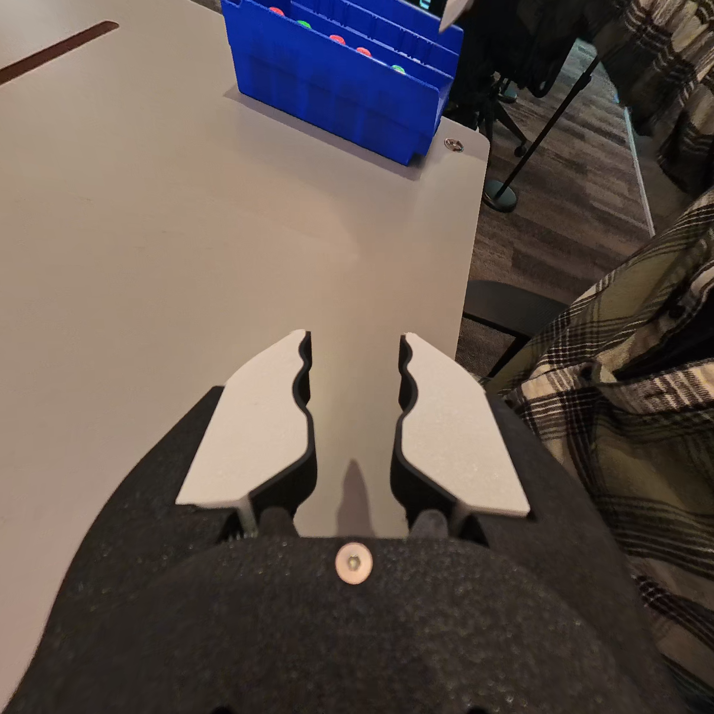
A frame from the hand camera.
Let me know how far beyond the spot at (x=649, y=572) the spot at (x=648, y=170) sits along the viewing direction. 2.163 m
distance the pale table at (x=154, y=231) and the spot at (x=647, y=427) 0.463 m
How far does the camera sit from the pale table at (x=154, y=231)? 0.303 m
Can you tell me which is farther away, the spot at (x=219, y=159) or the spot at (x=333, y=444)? the spot at (x=219, y=159)
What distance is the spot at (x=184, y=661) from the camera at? 0.039 m
